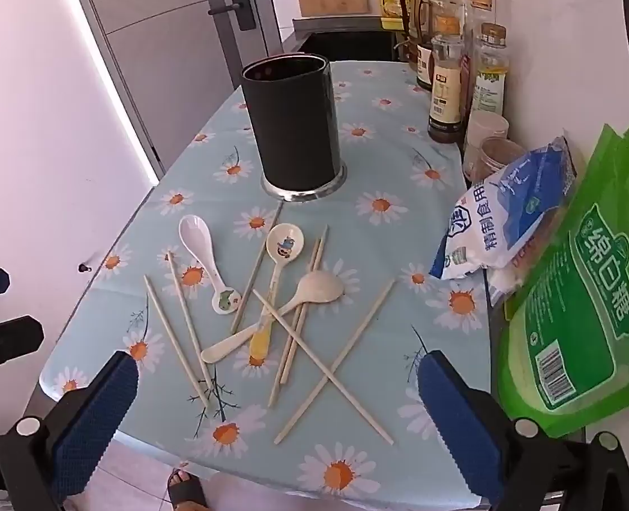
Q: Depth reading at the spot at pixel x=228, y=189, in mm?
A: 480
Q: does the spot at pixel x=515, y=221 sit closer to the lens than the spot at pixel x=235, y=112 does
A: Yep.
Q: The spot at pixel x=54, y=77 and the spot at pixel x=537, y=320: which is further from the camera?
A: spot at pixel x=54, y=77
Q: I'd like the distance from the camera to the spot at pixel x=481, y=24. Use mm.
A: 327
Q: Can you tell how far the spot at pixel x=156, y=315 is from the camera, in mm?
A: 346
